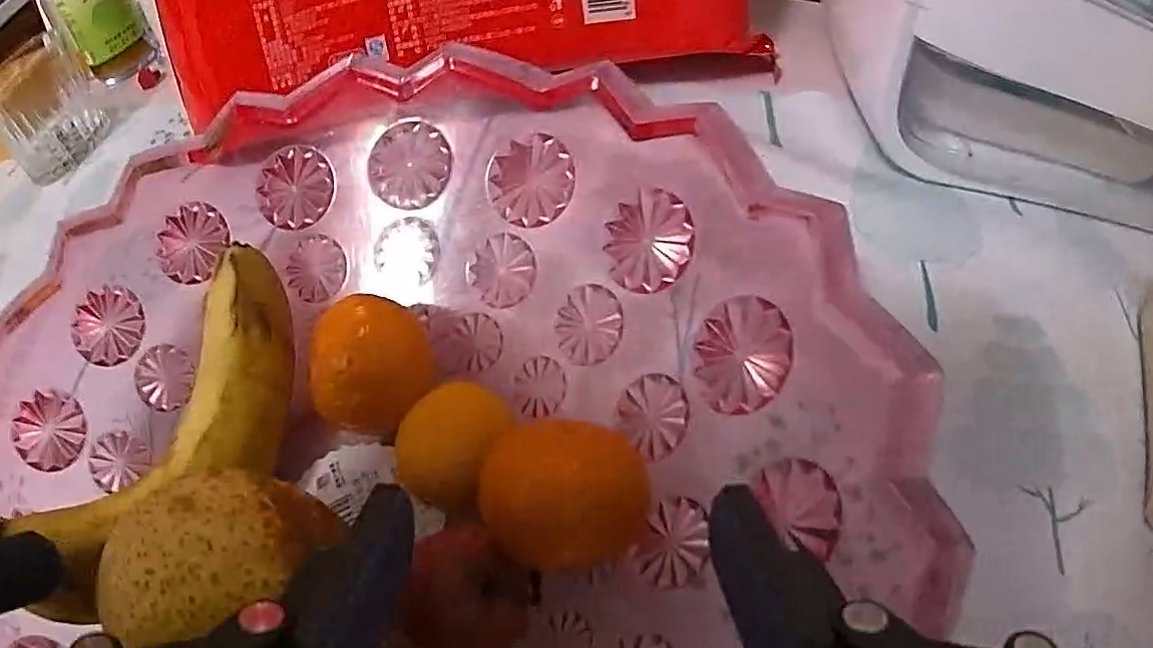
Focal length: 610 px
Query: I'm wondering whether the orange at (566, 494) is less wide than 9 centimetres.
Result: Yes
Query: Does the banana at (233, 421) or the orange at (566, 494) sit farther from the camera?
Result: banana
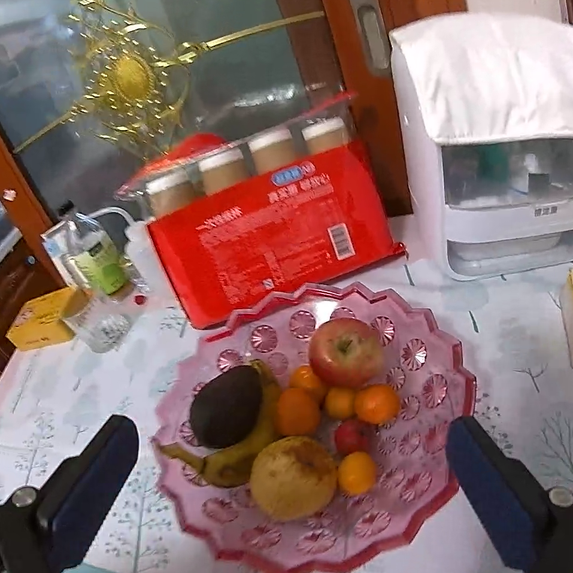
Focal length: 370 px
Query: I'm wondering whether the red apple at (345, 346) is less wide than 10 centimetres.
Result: Yes
